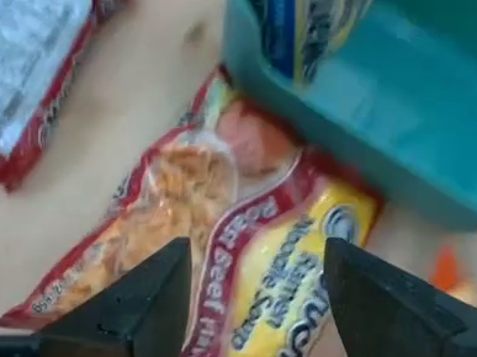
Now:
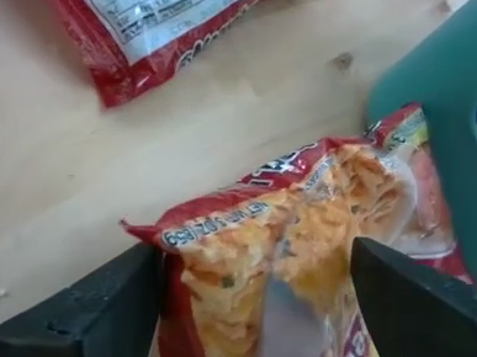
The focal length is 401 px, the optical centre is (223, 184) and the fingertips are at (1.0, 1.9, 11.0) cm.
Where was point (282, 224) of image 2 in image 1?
[115, 254]
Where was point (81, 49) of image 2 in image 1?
out of view
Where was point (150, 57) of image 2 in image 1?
[16, 146]
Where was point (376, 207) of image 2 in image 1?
[211, 176]
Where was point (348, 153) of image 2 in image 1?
[166, 153]
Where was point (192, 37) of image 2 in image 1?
[40, 114]
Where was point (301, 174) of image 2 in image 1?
[135, 193]
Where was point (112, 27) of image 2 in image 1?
out of view
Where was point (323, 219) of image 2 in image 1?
[149, 229]
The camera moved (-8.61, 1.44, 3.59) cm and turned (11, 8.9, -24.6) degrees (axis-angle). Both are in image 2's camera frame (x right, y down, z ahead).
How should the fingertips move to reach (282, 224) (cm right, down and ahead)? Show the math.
Same point in image 1: (115, 254)
Lens distortion: small
Corrected for the turn = (115, 254) rotated by (-11, -8.9, 24.6) degrees = (1, 269)
Disparity in x = 1 − 282 = -281 px
Pixels from centre = 1 − 223 = -222 px
Depth = (focal length × move right − pixels from centre × move ahead) / disparity = (401 × (-8.61) − (-222) × 3.59) / (-281) = (-3452.61 − (-796.98)) / (-281) = -2655.63 / (-281) = 9.5 cm
Right of the camera = (x − centre x) × depth / focal length = (282 − 223) × 9.5 / 401 = 1.4 cm
Down from the camera = (y − centre y) × depth / focal length = (224 − 184) × 9.5 / 401 = 0.9 cm
Offset = (right, down, depth) − fingertips = (1.4, 0.9, 9.5) − (1.0, 1.9, 11.0) = (0.4, -1.0, -1.5) cm
Between the fingers? maybe
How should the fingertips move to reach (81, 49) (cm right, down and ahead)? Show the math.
Same point in image 1: out of view, so can't triangulate
Estimated depth ≈ 12.2 cm
Right of the camera = (x − centre x) × depth / focal length = (81 − 223) × 12.2 / 401 = -4.3 cm
Down from the camera = (y − centre y) × depth / focal length = (49 − 184) × 12.2 / 401 = -4.1 cm
Offset = (right, down, depth) − fingertips = (-4.3, -4.1, 12.2) − (1.0, 1.9, 11.0) = (-5.3, -6.0, 1.2) cm
Between the fingers? no
